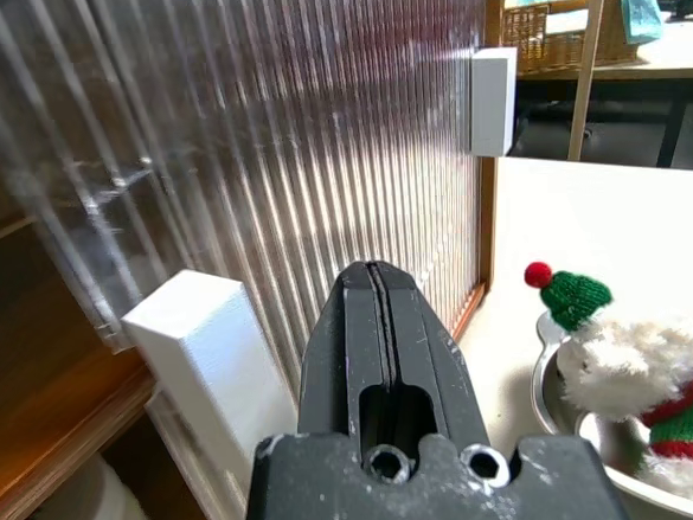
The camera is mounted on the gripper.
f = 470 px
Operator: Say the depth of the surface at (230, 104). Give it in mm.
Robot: It's roughly 117mm from the lens.
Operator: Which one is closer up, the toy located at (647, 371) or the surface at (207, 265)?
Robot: Pretty sure it's the surface at (207, 265).
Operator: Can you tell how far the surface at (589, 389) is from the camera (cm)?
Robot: Its depth is about 21.4cm.
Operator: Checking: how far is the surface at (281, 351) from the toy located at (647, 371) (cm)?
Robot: 15.3cm
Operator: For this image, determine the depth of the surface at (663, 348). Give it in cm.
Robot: That's 19.5cm.
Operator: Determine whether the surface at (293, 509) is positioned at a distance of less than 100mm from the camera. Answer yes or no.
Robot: Yes.
